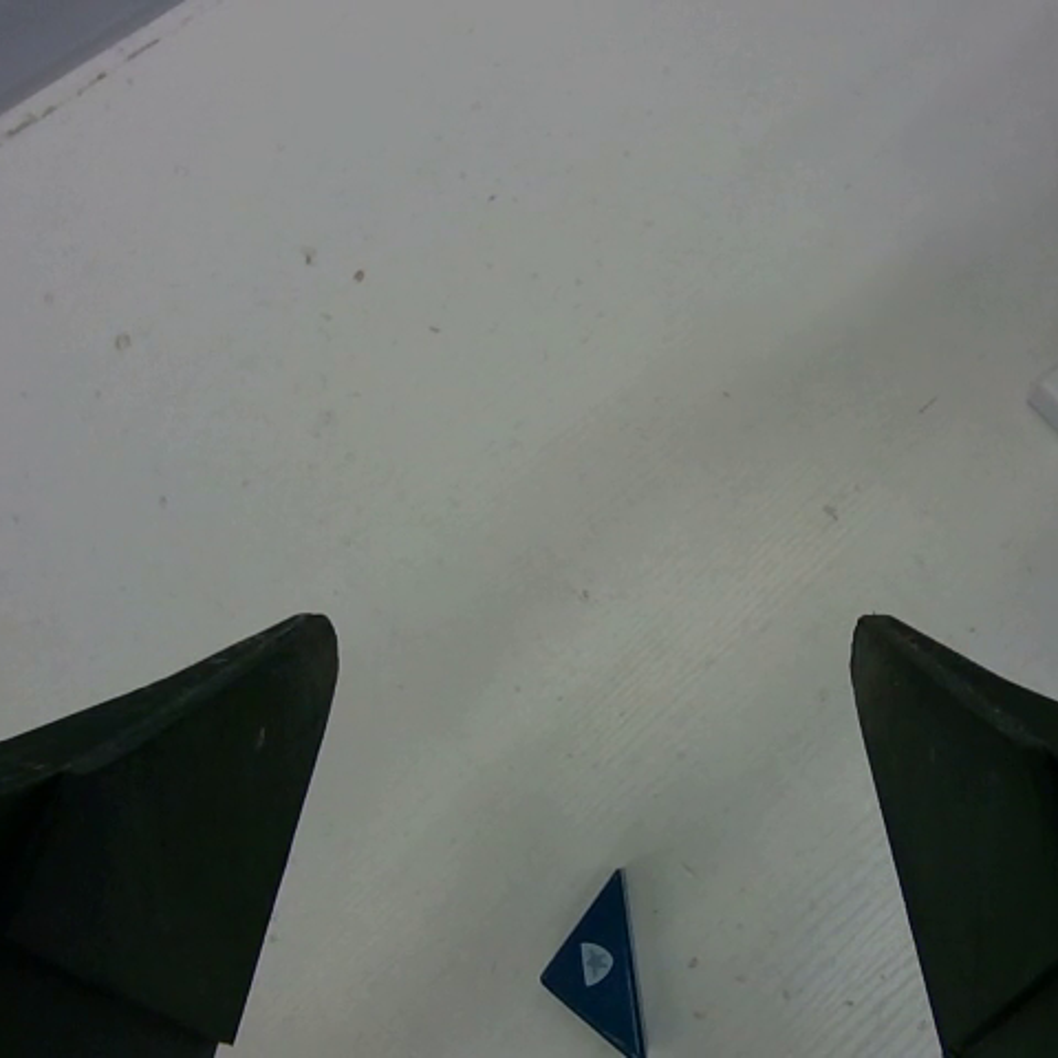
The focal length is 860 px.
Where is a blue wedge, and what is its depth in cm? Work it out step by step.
Position in the image: (600, 992)
Edge pixels: (540, 974), (634, 963)
Span in pixels = sqrt((634 - 540)^2 + (974 - 963)^2) = 95 px
Real span ≈ 2.9 cm
Distance = focal length * real span / span in pixels = 860 * 2.9 / 95 = 26.3 cm
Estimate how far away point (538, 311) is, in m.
0.38
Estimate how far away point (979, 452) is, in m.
0.34
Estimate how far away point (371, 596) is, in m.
0.33
